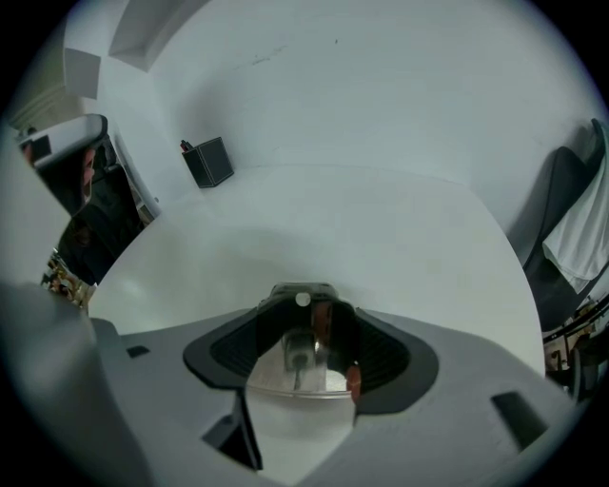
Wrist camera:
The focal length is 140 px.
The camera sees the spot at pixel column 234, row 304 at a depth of 14.5 cm.
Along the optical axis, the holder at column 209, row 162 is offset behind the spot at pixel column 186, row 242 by 9.2 cm.
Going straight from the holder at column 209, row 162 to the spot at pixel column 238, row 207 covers 19.6 cm.
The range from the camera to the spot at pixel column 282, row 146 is 35.6 cm.
